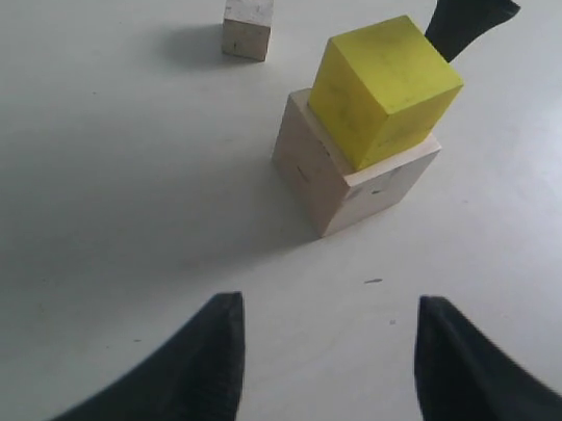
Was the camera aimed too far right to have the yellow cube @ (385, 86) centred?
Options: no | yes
no
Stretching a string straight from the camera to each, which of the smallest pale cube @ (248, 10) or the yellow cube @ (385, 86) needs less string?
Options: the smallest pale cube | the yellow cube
the yellow cube
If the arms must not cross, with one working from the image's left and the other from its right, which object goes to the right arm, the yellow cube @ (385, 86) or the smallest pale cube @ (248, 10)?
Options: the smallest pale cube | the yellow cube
the yellow cube
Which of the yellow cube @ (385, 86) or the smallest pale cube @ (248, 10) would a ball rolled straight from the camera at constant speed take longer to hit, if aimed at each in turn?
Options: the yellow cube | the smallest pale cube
the smallest pale cube
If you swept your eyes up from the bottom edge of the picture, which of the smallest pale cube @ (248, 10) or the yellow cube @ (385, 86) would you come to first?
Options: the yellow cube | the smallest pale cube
the yellow cube
